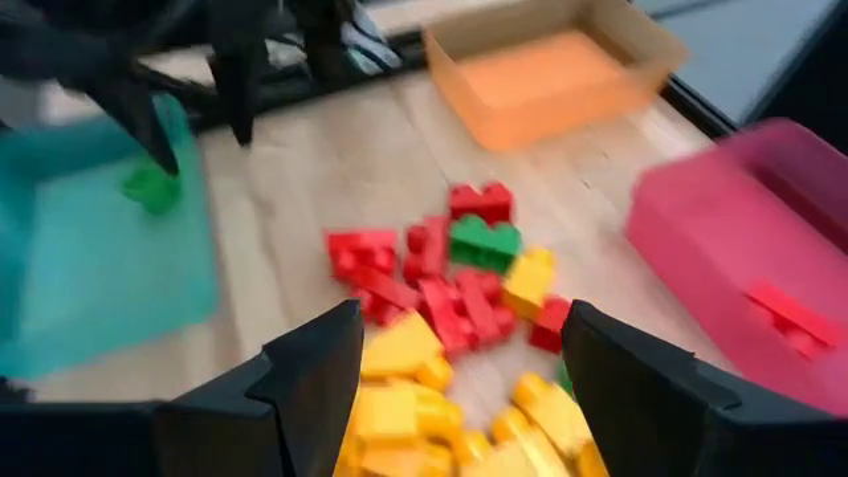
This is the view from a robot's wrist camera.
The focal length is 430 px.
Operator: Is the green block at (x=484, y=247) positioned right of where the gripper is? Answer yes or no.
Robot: Yes
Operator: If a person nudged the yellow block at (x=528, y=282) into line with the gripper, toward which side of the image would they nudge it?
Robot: Left
